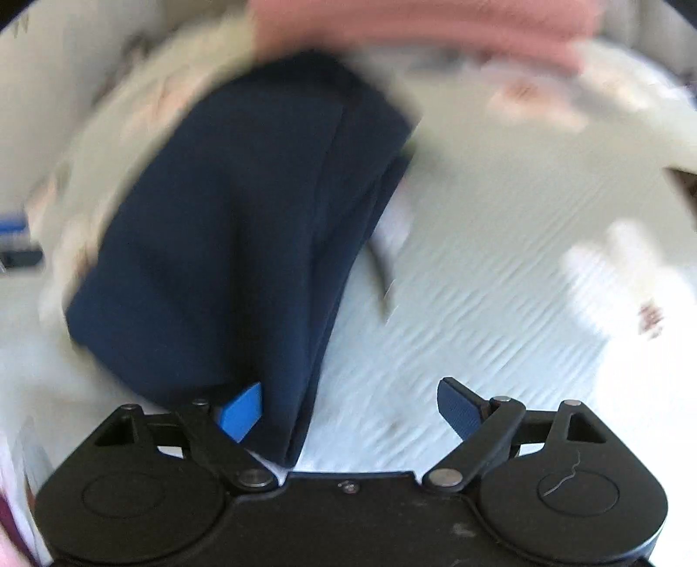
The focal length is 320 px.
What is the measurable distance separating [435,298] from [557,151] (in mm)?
252

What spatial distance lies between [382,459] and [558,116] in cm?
44.2

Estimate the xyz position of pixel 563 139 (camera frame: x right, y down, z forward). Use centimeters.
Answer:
(25.3, -20.1, 29.5)

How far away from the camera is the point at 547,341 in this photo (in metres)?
0.204

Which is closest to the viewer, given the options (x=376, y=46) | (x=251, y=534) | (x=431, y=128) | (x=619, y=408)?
(x=251, y=534)

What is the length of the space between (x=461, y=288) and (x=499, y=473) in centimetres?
18.9

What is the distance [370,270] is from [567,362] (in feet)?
0.532

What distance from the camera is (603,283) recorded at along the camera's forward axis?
219 millimetres

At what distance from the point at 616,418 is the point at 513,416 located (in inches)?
7.38

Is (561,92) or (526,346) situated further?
(561,92)

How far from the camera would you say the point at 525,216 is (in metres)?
0.252

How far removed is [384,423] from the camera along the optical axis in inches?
7.67

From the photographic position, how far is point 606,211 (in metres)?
0.252

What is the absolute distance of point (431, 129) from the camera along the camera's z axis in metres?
0.310

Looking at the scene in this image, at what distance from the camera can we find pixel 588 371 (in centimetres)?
19.1

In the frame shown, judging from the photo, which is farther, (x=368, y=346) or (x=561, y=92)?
(x=561, y=92)

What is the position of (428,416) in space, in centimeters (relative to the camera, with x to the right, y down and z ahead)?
(4.7, 6.9, 19.4)

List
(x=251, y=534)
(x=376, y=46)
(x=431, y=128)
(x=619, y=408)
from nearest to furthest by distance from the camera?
1. (x=251, y=534)
2. (x=619, y=408)
3. (x=431, y=128)
4. (x=376, y=46)

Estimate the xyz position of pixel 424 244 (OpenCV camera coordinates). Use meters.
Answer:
(0.055, -0.048, 0.248)

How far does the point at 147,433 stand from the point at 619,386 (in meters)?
0.283

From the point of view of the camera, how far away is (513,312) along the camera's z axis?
21.7 centimetres

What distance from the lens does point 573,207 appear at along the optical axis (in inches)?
10.06

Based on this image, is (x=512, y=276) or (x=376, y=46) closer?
(x=512, y=276)
